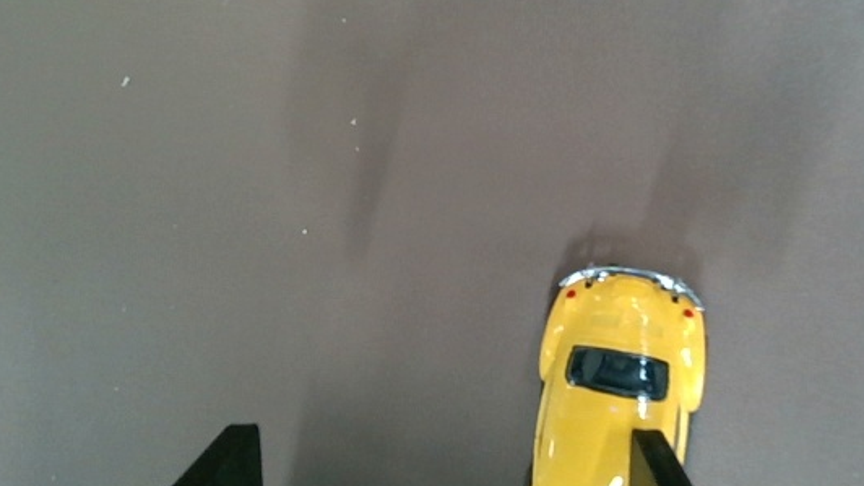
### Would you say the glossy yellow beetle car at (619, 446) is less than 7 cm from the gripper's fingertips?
Yes

